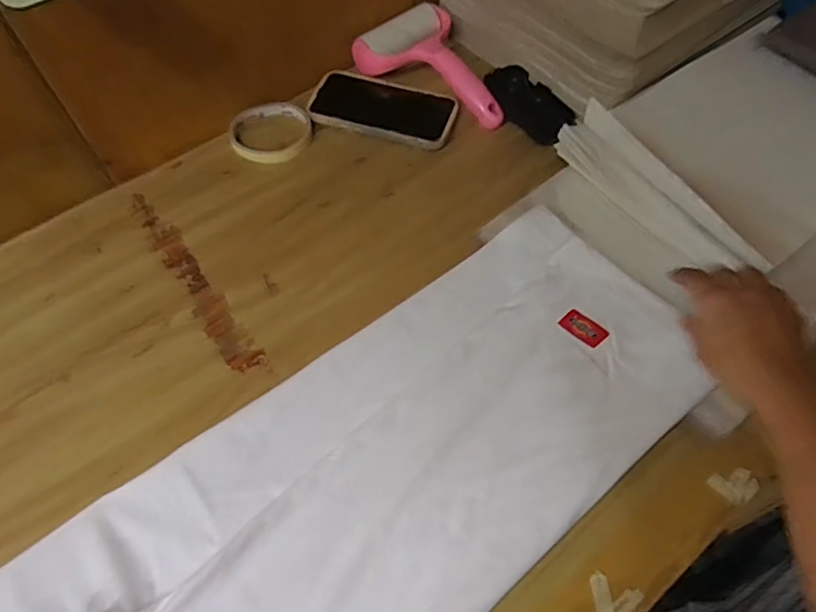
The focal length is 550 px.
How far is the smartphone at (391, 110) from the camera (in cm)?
61.5
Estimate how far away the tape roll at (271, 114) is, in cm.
59.3
